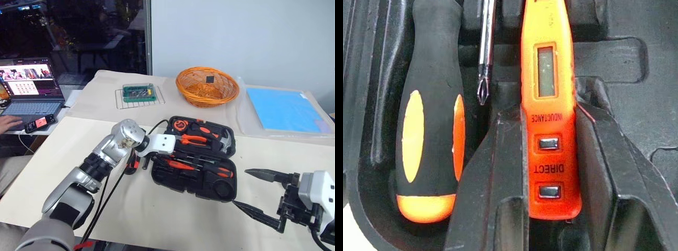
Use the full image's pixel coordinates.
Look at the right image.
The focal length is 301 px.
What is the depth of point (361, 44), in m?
0.105
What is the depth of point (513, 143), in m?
0.074
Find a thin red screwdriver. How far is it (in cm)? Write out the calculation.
Pixel: (547, 66)
Edge pixels: (521, 69), (573, 66)
Span in the image = √((573 - 521)² + (69 - 66)²) = 52 px
Physical span ≈ 1.6 cm
Distance from the camera = focal length × physical span / span in the image = 301 × 1.6 / 52 = 9.3 cm
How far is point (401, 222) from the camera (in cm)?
10.0
